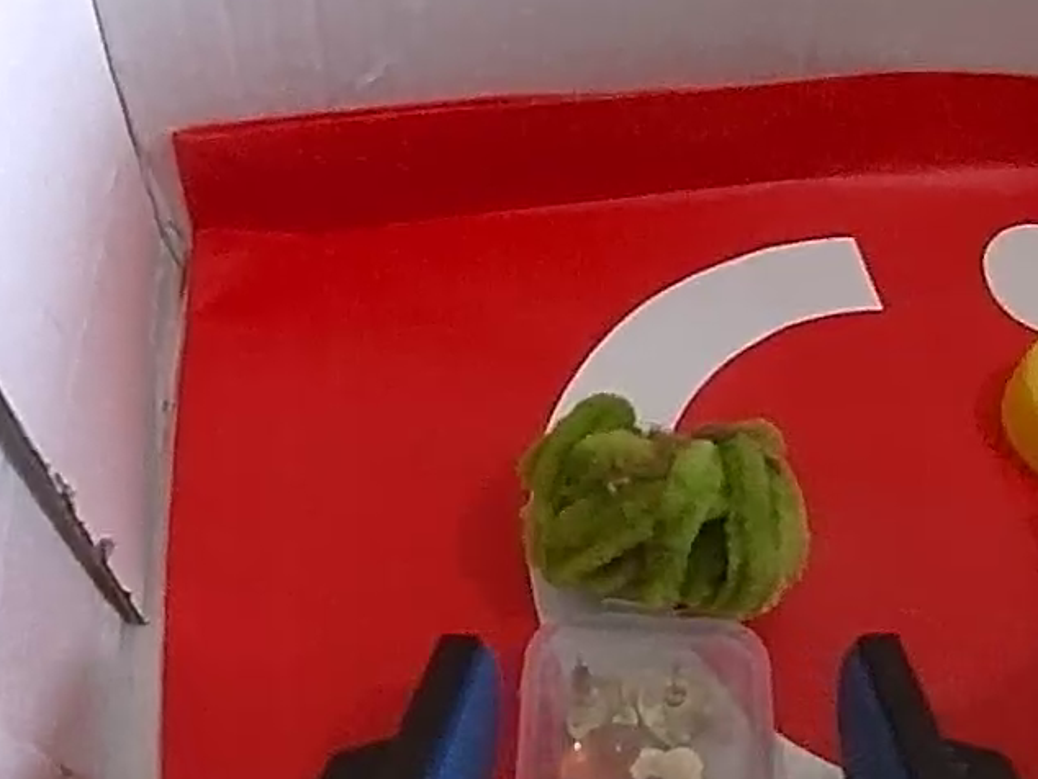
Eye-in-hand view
1. Starting from the centre of the picture, which direction leads away from the fuzzy green coil, right or left?
left
2. If every pixel's y were replaced by height minus y, which side would the fuzzy green coil land on, right or left?
right
